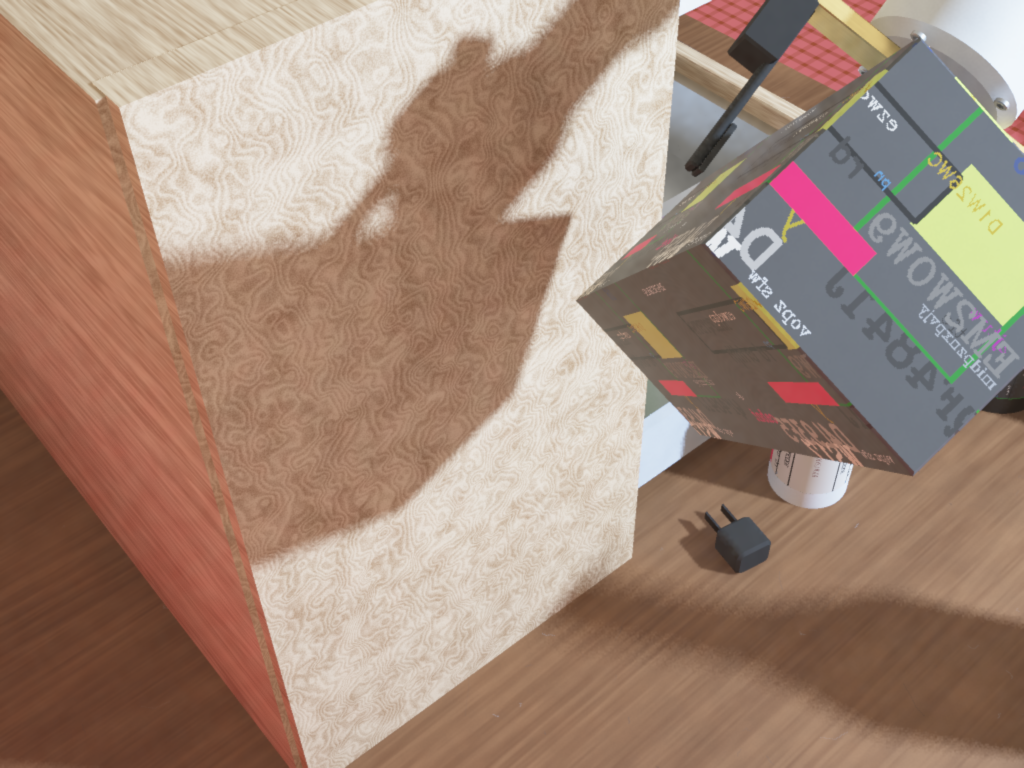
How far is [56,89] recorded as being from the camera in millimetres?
401

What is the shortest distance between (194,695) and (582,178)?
39.6cm

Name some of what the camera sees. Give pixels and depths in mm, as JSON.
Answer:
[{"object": "plug", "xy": [740, 541], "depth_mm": 772}]

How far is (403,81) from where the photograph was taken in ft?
1.437

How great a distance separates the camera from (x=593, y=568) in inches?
30.05

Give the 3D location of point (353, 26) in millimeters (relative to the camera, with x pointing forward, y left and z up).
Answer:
(410, 52, 118)

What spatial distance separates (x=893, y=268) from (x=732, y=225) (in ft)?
0.134

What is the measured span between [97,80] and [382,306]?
0.152 meters

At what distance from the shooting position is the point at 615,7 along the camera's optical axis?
489 millimetres

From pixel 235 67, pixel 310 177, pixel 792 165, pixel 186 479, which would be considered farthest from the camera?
pixel 186 479

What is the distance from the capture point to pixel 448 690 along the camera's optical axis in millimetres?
727

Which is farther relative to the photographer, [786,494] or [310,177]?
[786,494]

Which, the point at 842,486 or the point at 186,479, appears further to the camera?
the point at 842,486

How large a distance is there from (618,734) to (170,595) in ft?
0.899

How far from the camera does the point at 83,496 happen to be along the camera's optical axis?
83.1 cm

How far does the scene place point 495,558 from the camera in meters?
0.675

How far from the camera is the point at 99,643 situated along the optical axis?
754 millimetres

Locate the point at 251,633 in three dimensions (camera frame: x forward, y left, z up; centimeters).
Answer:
(59.1, 12.3, -11.8)
